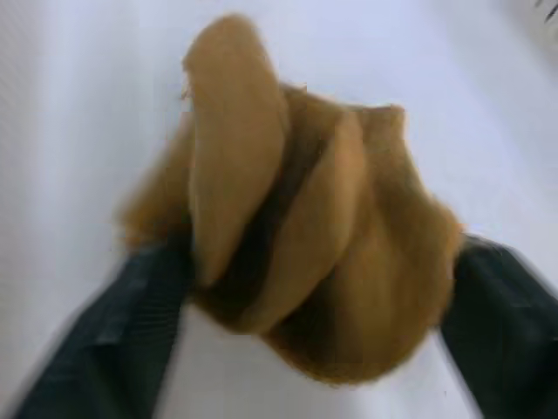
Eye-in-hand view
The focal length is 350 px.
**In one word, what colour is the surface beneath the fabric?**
White

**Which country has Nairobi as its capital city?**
Kenya

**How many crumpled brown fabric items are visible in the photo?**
One

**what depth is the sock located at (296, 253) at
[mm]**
79 mm

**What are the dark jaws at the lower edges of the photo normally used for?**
Grasping objects

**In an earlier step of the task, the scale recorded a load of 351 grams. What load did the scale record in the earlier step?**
351 grams

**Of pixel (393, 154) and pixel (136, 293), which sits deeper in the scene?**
pixel (393, 154)

